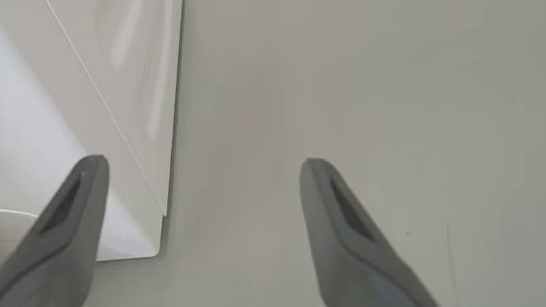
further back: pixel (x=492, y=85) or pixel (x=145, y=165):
pixel (x=492, y=85)
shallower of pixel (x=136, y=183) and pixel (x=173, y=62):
pixel (x=136, y=183)
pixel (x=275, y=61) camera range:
20.9 inches
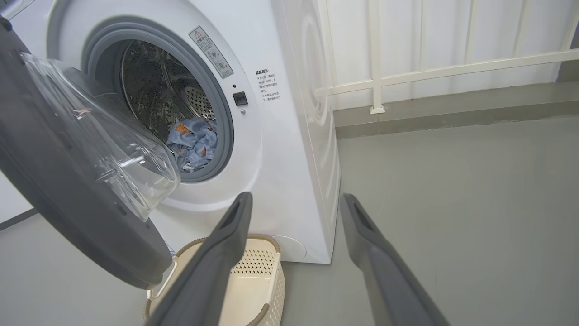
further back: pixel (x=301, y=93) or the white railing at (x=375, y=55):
the white railing at (x=375, y=55)
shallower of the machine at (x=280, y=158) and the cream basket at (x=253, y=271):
the machine
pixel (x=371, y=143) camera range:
39.5 inches
